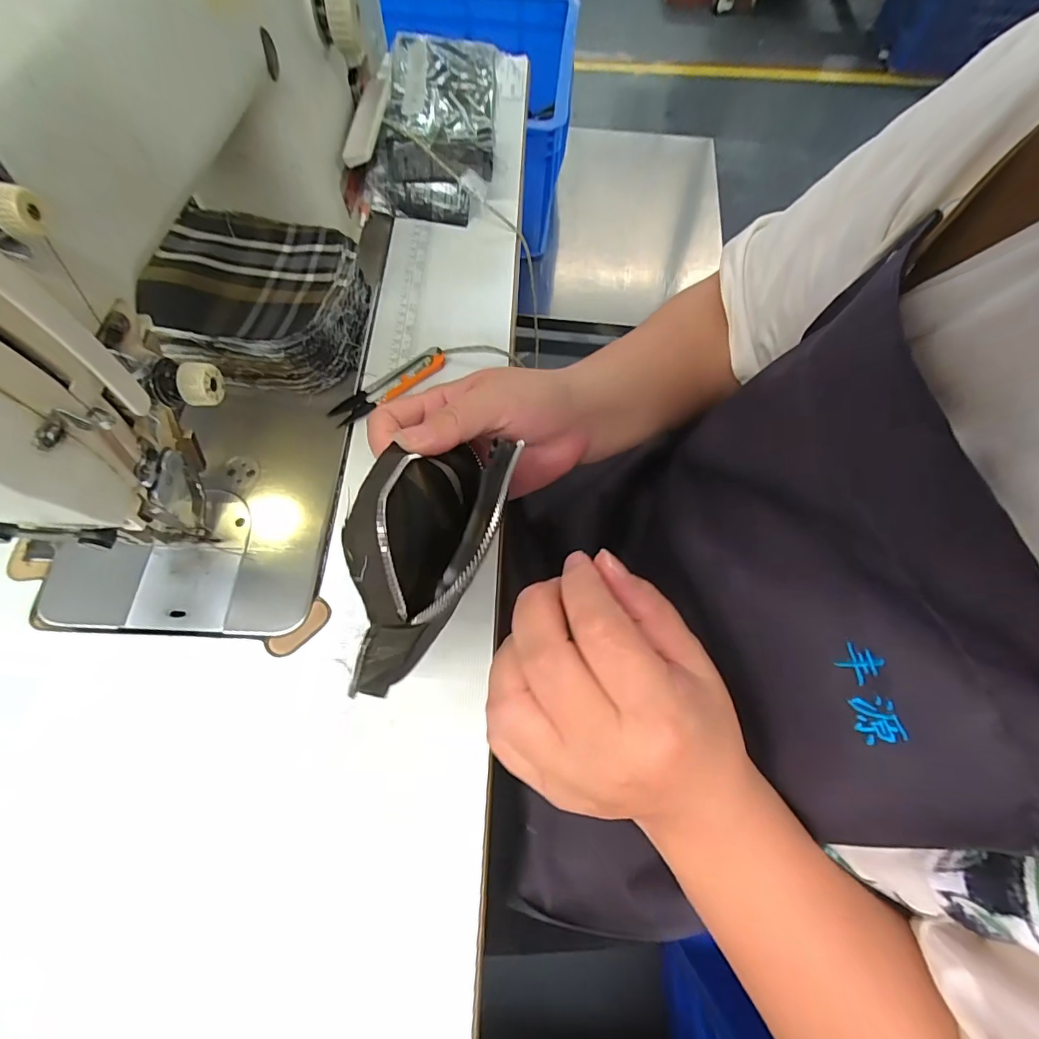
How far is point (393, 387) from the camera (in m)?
0.38
